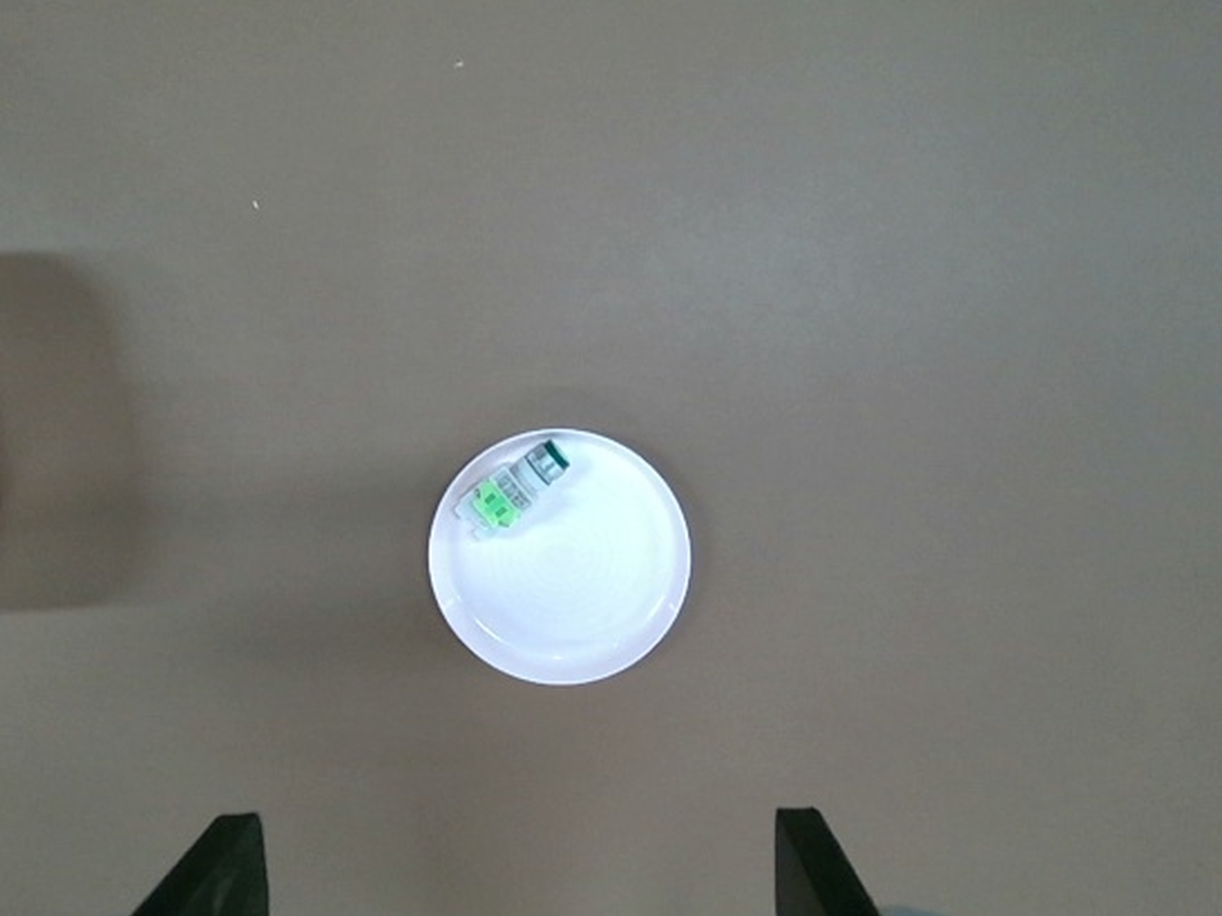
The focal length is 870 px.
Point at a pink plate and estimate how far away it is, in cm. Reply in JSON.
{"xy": [604, 611], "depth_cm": 62.9}
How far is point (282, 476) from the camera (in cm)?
62.4
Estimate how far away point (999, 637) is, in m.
0.627
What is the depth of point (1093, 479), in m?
0.604
